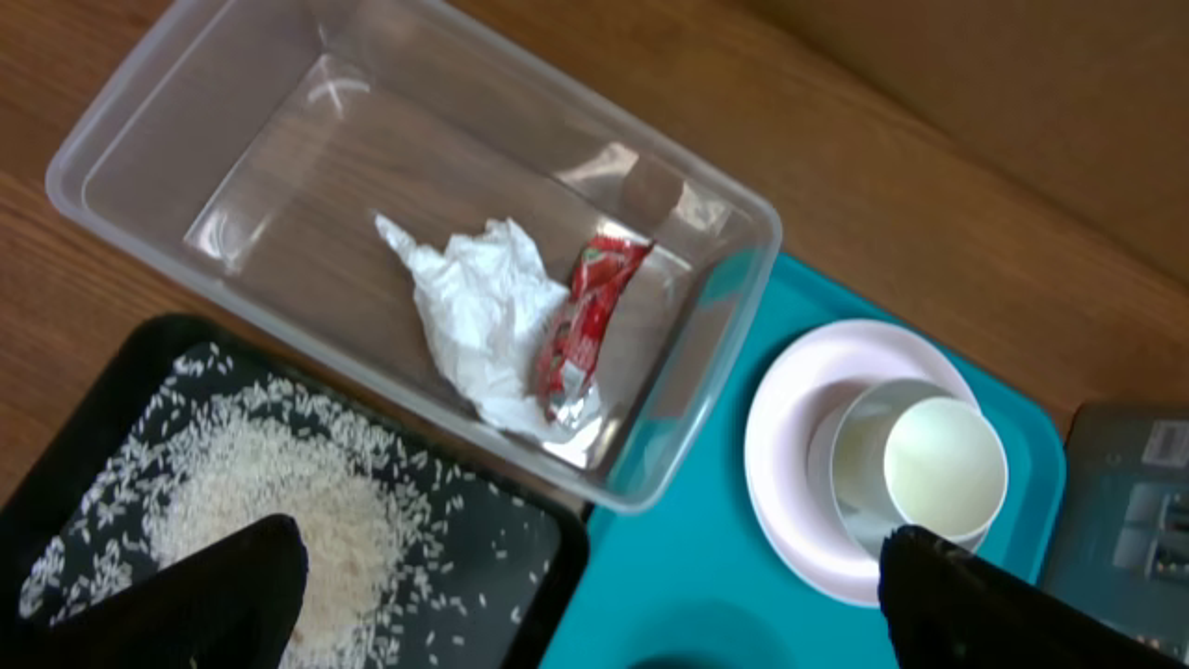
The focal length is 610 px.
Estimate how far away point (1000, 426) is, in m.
0.451
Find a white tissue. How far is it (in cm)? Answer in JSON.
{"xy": [489, 298], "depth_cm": 34.7}
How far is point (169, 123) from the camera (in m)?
0.305
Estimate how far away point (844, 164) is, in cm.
46.6
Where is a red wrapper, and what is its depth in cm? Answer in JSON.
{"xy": [614, 257], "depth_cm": 39.6}
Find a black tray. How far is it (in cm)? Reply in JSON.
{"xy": [39, 511], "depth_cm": 31.5}
